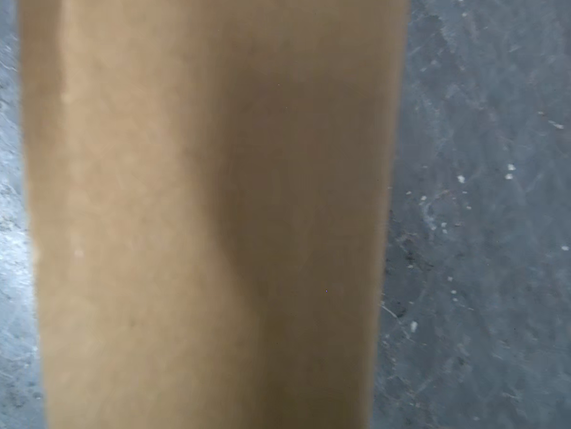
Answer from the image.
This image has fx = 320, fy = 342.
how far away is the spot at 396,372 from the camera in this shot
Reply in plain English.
The spot at 396,372 sits 31.3 centimetres from the camera.
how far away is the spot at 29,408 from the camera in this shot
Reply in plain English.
The spot at 29,408 sits 18.2 centimetres from the camera.
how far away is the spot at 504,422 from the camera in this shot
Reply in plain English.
The spot at 504,422 sits 38.9 centimetres from the camera.
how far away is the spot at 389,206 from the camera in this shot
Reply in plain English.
The spot at 389,206 sits 27.5 centimetres from the camera.
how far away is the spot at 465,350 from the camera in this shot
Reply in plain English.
The spot at 465,350 sits 34.4 centimetres from the camera.
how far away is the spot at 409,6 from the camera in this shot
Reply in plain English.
The spot at 409,6 sits 24.8 centimetres from the camera.
